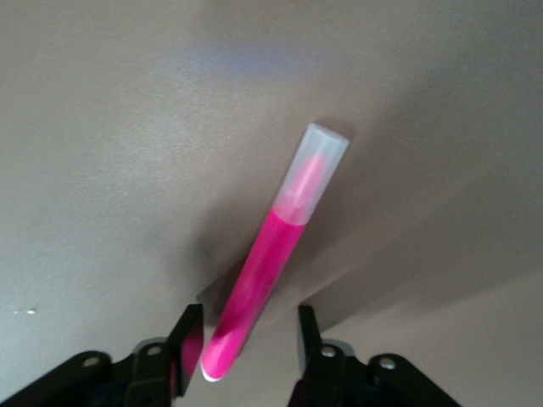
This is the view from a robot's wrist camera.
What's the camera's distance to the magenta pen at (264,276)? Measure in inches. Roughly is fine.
6
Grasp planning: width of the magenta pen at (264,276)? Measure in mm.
15
